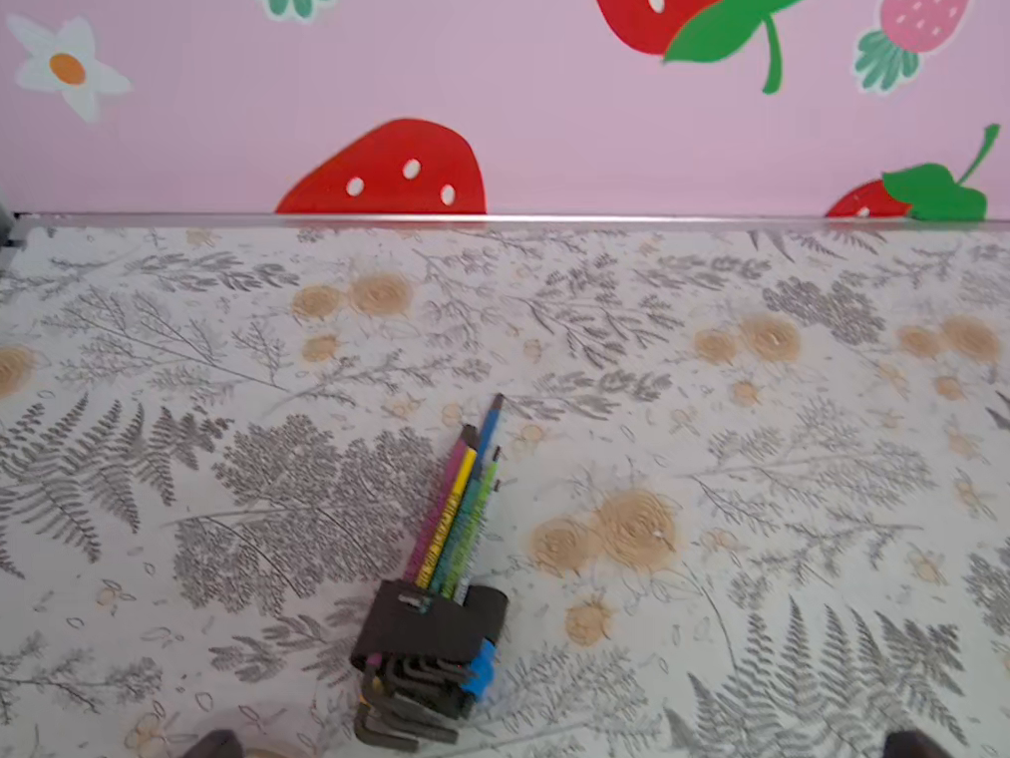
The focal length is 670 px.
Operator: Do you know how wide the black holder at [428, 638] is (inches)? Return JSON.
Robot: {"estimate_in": 2.3}
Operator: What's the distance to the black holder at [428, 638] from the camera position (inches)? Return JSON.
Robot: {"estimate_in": 11.0}
